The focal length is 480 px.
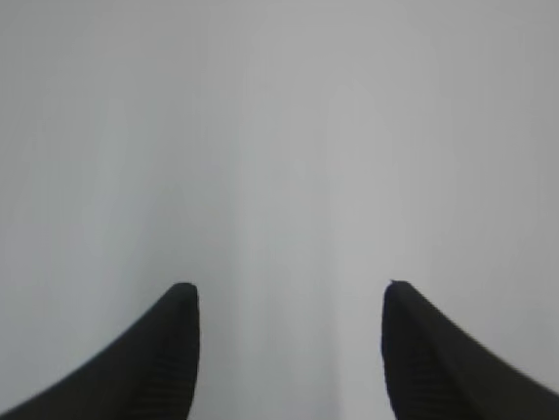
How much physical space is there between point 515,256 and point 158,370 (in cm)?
29.7

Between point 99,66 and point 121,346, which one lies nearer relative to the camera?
point 121,346

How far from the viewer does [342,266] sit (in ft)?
1.07

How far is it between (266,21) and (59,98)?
0.18 meters

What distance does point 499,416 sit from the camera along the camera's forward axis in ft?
0.22

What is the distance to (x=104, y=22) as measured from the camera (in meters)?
0.41

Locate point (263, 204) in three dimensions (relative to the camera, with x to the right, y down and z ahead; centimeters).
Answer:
(-1.1, -0.4, 34.5)

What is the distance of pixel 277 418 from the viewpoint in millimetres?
295

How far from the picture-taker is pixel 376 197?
13.53 inches

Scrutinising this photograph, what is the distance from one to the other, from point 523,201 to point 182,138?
25.2cm

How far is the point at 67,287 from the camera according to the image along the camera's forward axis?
32.8cm

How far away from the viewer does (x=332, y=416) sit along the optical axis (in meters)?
0.29

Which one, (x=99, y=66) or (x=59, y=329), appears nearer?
(x=59, y=329)

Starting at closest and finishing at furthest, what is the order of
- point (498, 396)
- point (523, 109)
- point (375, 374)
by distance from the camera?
point (498, 396)
point (375, 374)
point (523, 109)

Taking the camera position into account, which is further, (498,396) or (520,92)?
(520,92)

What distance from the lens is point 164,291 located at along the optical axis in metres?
0.33

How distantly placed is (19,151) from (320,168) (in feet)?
0.75

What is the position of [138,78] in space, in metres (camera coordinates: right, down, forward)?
(-0.114, -0.106, 0.387)

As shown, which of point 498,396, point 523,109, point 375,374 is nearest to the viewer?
point 498,396

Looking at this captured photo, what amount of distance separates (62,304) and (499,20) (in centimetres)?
40.0

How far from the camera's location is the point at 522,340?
0.31m

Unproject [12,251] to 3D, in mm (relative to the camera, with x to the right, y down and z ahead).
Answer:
(-185, 28, 338)

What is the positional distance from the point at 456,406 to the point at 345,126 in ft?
1.00
